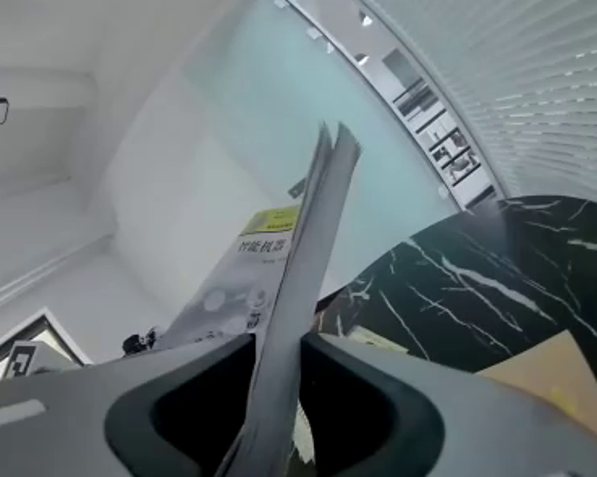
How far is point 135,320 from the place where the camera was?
233.4 cm

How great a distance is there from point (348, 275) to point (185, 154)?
1699 mm

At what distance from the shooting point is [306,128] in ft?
5.25

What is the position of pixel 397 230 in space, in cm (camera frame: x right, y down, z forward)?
(73.7, -5.3, 176.4)

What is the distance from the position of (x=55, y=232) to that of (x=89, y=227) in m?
0.39

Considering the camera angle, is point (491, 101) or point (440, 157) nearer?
point (491, 101)

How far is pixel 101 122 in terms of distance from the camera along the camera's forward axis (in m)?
1.92

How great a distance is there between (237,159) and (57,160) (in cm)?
251.5

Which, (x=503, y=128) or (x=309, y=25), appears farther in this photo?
(x=309, y=25)

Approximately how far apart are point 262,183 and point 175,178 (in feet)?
2.73

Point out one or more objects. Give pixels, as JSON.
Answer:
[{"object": "table", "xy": [526, 278]}]

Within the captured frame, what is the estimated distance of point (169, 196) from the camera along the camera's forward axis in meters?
2.03

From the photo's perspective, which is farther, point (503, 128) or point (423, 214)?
point (423, 214)

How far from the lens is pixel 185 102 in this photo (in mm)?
1685

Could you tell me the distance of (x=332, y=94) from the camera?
1487 mm

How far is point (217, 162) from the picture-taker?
71.59 inches

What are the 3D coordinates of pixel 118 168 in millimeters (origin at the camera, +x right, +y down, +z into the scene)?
(-1834, -683, 2056)

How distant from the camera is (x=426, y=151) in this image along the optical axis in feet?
5.10
